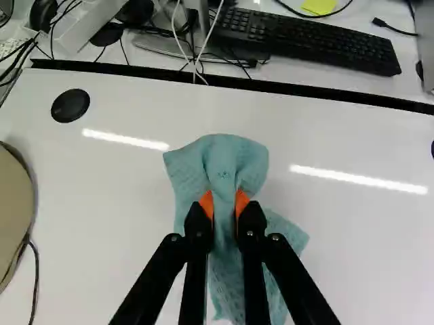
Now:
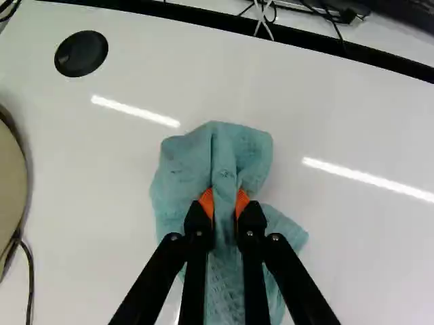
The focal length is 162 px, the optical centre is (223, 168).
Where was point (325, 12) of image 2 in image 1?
[237, 62]
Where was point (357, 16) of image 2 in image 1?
[258, 62]
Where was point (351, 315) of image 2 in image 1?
hidden
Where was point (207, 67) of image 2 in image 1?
[159, 107]
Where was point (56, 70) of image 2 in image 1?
[53, 119]
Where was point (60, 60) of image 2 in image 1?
[55, 112]
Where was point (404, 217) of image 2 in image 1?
[300, 192]
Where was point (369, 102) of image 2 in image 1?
[271, 118]
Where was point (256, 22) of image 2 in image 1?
[192, 73]
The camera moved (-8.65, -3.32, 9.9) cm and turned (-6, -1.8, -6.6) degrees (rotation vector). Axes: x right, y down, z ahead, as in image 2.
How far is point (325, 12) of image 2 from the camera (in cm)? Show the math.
Same point in image 1: (237, 62)
Lens distortion: too large to triangulate
Estimated depth ~ 24.6 cm
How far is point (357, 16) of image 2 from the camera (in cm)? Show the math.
Same point in image 1: (258, 62)
Lens distortion: too large to triangulate
Estimated depth ~ 23.8 cm
